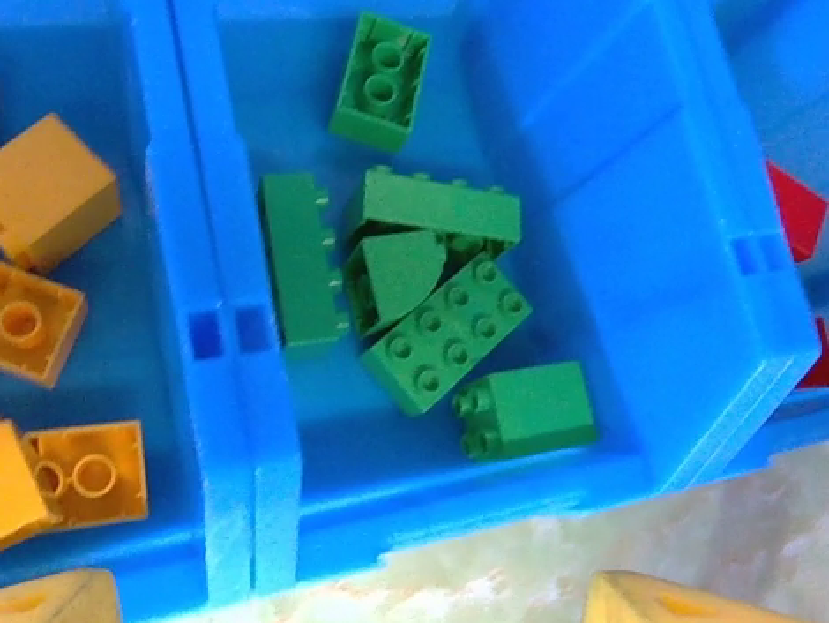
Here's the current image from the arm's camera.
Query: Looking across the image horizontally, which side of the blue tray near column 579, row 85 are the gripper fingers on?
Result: Left
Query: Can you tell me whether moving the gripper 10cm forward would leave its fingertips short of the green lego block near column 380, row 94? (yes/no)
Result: Yes
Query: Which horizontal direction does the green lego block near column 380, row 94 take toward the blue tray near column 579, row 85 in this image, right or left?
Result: Right
